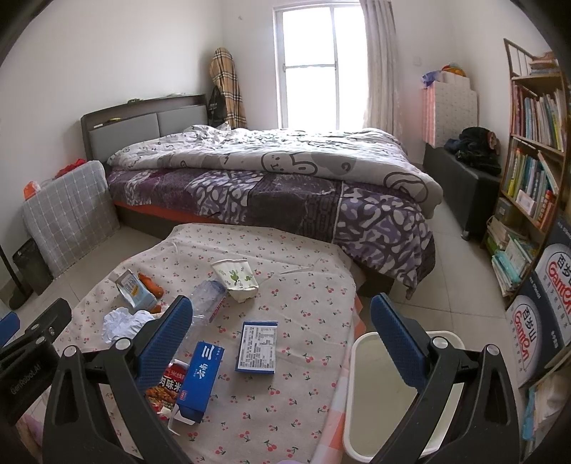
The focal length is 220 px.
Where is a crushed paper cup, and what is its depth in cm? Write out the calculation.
Pixel: (235, 273)
Opposite edges: (227, 259), (247, 298)
Size in the image = √((247 − 227)² + (298 − 259)²) = 44 px
Real size ≈ 8.5 cm
Depth = focal length × real size ÷ size in the image = 220 × 8.5 ÷ 44 = 42.5 cm
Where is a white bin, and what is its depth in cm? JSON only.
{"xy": [379, 398], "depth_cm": 26.0}
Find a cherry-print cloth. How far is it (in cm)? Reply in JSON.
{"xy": [258, 418], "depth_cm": 22.1}
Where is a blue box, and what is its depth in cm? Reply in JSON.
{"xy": [193, 398], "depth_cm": 20.2}
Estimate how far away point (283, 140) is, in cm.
127.5
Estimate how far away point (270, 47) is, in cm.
199.9
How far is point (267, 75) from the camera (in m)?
2.234
